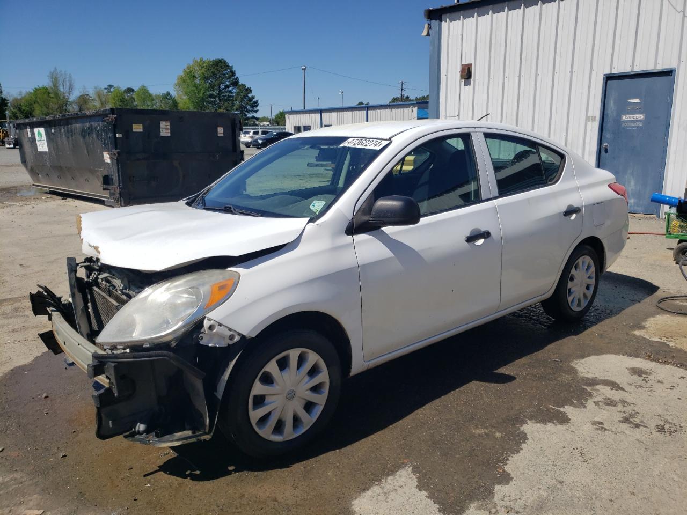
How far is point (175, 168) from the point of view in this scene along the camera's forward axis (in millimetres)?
11922

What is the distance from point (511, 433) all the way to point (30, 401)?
125 inches

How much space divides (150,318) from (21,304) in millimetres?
3857

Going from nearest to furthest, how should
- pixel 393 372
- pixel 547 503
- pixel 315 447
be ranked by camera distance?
pixel 547 503 → pixel 315 447 → pixel 393 372

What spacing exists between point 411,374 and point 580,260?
6.10ft

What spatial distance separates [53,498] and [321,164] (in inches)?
97.9

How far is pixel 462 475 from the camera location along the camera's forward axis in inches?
116

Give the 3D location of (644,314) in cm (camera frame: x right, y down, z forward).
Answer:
(289, 55, 545)

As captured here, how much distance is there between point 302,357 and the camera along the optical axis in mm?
3041

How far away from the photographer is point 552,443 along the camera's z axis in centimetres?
323

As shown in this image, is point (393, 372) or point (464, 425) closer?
point (464, 425)

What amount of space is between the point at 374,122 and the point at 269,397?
2.28 metres

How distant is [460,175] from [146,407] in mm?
2529

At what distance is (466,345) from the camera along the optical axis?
4738mm

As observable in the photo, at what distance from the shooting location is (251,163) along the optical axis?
14.2ft

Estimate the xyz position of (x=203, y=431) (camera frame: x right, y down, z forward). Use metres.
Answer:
(-0.69, 0.85, 2.78)

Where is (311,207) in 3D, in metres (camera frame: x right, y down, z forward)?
(-0.19, -0.30, 3.39)

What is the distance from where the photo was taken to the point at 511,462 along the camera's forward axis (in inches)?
121

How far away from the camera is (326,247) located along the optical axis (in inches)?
123

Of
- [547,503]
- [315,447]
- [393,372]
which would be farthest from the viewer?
[393,372]

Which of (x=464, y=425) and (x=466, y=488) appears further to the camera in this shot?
(x=464, y=425)

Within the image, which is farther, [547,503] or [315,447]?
[315,447]

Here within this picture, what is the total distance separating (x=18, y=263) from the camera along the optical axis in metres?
7.43
